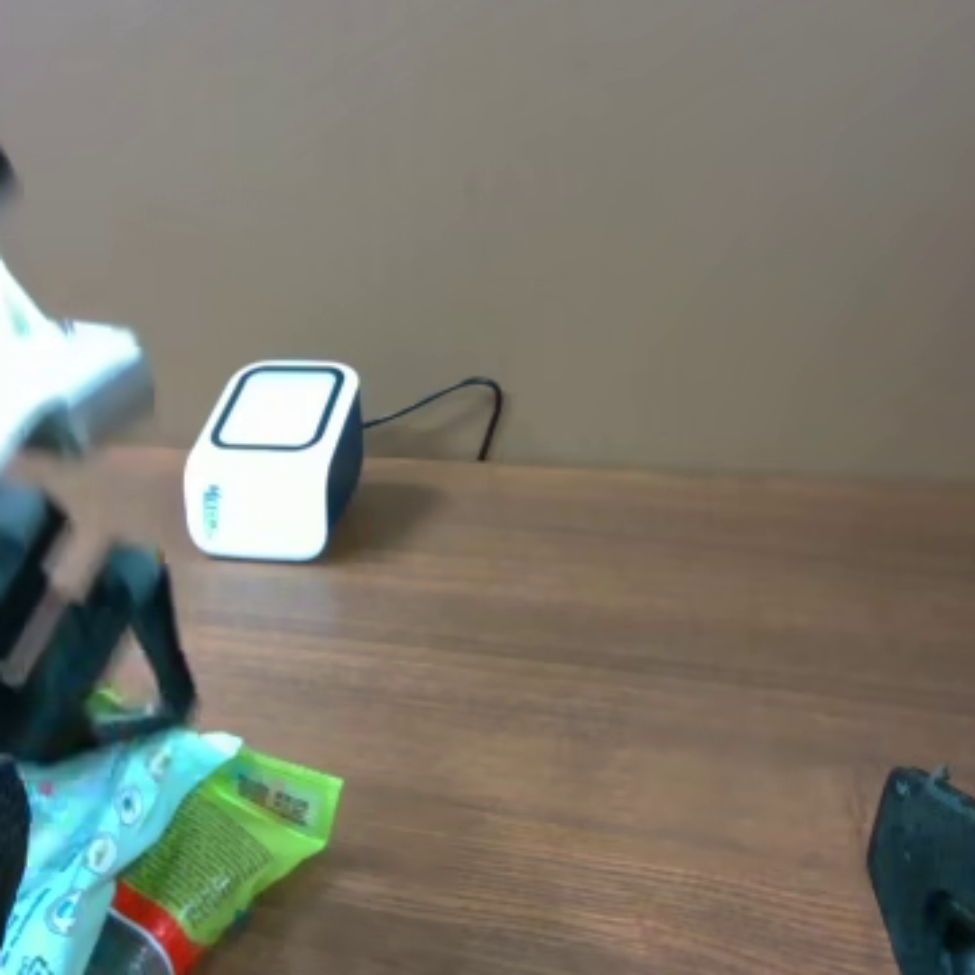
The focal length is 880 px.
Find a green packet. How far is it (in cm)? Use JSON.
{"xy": [250, 827], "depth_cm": 30.2}
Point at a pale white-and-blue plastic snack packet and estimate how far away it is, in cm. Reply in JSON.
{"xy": [106, 797], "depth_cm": 28.3}
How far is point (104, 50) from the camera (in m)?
0.581
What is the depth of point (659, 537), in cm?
53.0
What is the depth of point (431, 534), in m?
0.544
